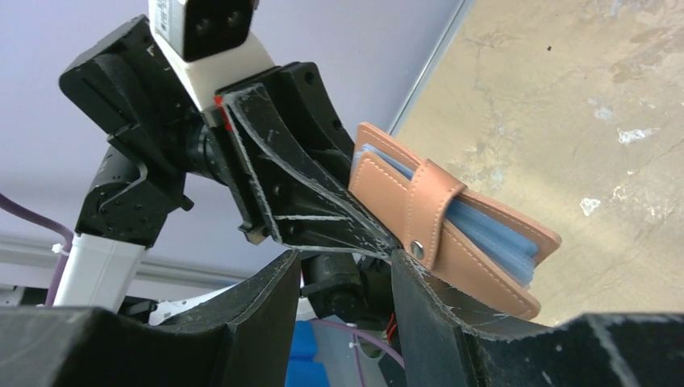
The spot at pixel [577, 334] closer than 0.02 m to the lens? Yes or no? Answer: no
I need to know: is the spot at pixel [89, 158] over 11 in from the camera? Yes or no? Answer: yes
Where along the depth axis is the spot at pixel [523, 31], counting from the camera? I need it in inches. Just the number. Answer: 17.2
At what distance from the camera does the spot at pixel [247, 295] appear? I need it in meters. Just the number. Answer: 0.090
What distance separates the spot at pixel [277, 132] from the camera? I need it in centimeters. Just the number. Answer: 18.6
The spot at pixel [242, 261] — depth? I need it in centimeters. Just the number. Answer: 75.1
